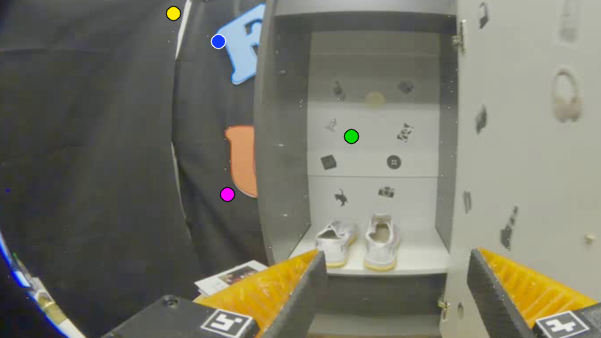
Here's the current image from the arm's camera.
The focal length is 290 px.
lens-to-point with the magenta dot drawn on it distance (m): 1.094
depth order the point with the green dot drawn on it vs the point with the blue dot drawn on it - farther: point with the blue dot drawn on it
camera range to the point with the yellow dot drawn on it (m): 1.031
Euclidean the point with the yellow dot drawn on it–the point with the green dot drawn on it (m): 1.049
